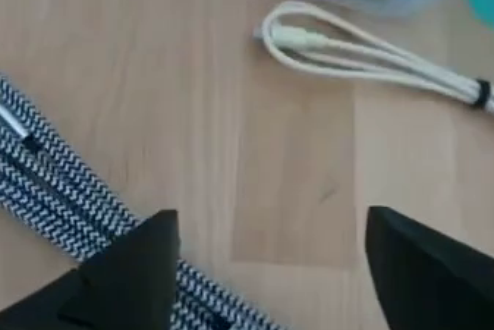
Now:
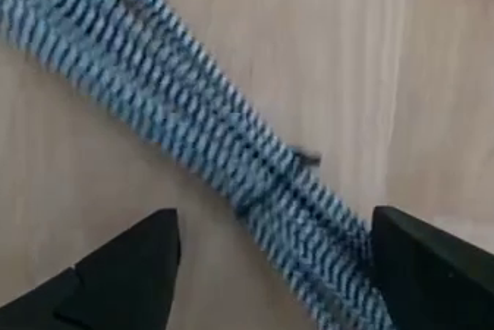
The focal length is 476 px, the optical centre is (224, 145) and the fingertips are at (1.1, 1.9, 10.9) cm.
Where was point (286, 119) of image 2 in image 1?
[155, 200]
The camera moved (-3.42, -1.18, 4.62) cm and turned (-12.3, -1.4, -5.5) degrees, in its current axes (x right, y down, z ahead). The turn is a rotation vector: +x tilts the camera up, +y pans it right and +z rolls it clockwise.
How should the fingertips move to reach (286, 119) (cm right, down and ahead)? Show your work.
Match in image 1: (155, 200)
Lens distortion: small
With the camera's turn undone = (155, 200) rotated by (12.3, 1.4, 5.5) degrees = (167, 91)
Disparity in x = 167 - 286 = -119 px
Pixels from centre = 167 - 224 = -57 px
Depth = (focal length * move right - pixels from centre * move ahead) / disparity = (476 * (-3.42) - (-57) * 4.62) / (-119) = (-1627.92 - (-263.34)) / (-119) = -1364.58 / (-119) = 11.5 cm
Right of the camera = (x - centre x) * depth / focal length = (286 - 224) * 11.5 / 476 = 1.5 cm
Down from the camera = (y - centre y) * depth / focal length = (119 - 145) * 11.5 / 476 = -0.6 cm
Offset = (right, down, depth) - fingertips = (1.5, -0.6, 11.5) - (1.1, 1.9, 10.9) = (0.4, -2.5, 0.6) cm
Is that point where the fingertips would close? no
